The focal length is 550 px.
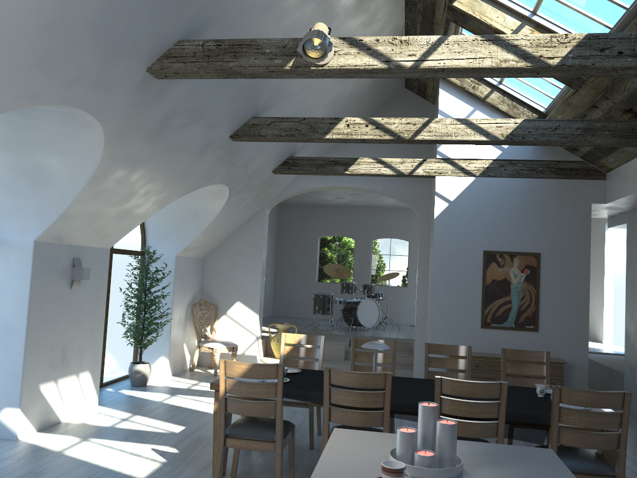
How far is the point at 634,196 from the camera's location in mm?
6620

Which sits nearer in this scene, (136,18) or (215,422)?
(136,18)

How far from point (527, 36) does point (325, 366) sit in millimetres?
6648

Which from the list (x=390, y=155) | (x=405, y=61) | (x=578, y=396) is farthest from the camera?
(x=390, y=155)

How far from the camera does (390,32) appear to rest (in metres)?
6.74

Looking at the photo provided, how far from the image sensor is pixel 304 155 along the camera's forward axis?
8480 millimetres

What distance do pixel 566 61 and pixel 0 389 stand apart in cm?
541

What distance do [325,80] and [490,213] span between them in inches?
113

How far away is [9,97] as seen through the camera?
3455 millimetres

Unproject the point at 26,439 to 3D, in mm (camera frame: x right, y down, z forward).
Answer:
(-2668, 1827, 5040)

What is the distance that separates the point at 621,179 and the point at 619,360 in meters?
3.99

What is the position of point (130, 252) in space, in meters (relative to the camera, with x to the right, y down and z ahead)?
(-2.71, 0.19, 7.94)

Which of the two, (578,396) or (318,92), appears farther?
(318,92)

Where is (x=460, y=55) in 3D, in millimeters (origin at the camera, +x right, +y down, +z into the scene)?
(975, -1261, 3783)

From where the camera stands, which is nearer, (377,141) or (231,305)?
(377,141)

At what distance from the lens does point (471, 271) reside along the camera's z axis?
24.6 ft

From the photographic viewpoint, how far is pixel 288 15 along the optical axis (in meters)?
4.87

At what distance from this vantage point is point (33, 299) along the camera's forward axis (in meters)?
5.13

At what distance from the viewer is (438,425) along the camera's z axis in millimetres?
2238

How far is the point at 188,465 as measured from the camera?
15.0 feet

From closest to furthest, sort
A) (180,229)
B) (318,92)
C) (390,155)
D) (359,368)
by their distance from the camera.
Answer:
(359,368), (318,92), (180,229), (390,155)

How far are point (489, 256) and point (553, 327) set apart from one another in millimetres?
1230

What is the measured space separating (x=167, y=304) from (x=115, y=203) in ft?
7.97
